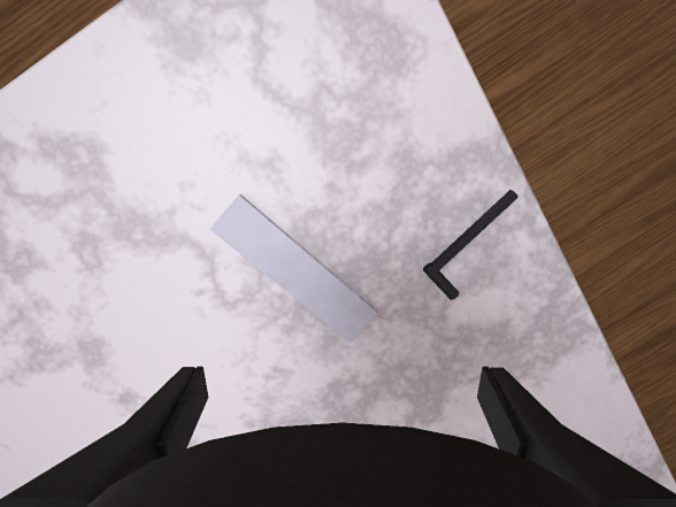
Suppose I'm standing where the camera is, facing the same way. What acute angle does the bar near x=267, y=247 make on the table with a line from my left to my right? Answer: Around 42 deg.
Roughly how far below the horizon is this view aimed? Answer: Around 77 deg.
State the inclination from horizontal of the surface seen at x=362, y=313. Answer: Around 0 deg.
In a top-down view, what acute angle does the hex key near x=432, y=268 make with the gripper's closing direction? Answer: Around 44 deg.
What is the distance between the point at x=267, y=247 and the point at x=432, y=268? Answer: Around 11.4 cm.
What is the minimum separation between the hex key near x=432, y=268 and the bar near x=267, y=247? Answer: Around 4.3 cm.
